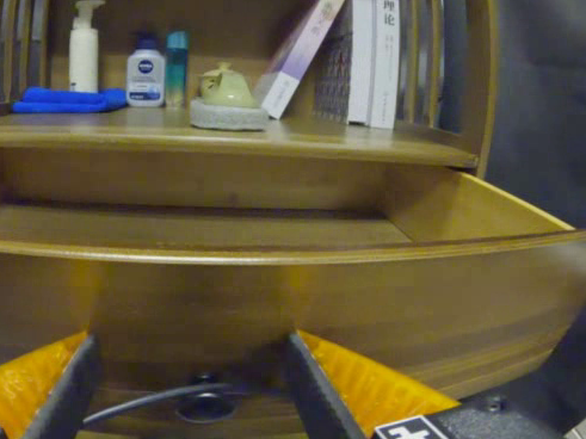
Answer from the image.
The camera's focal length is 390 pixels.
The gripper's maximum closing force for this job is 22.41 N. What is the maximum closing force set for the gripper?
22.41 N
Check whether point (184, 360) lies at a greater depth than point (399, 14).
No
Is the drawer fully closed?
No, it is open.
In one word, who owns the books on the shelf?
Unknown
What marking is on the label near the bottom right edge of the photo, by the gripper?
It has a white cross shape on a black background.
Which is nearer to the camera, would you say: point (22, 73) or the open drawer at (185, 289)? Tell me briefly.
The open drawer at (185, 289), I think.
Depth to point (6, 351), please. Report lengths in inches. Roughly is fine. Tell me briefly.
Somewhere near 5 inches.
